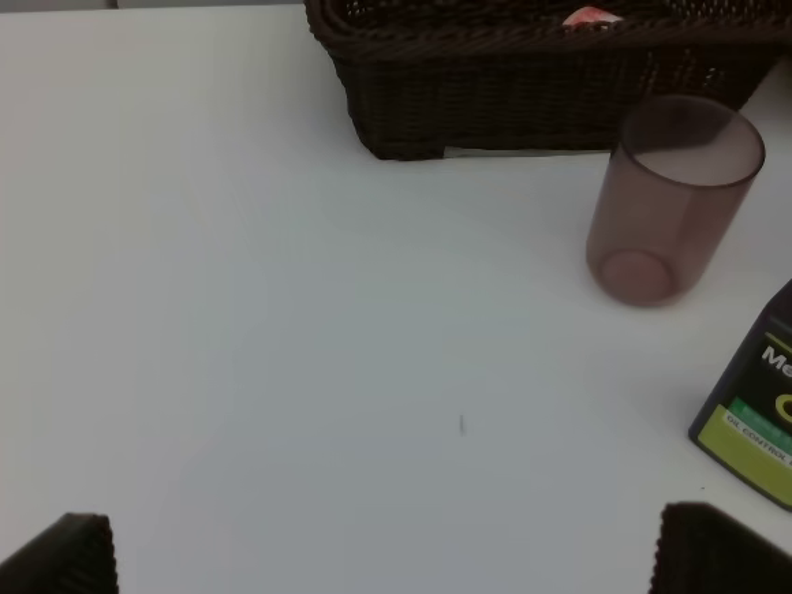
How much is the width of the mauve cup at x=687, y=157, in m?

0.067

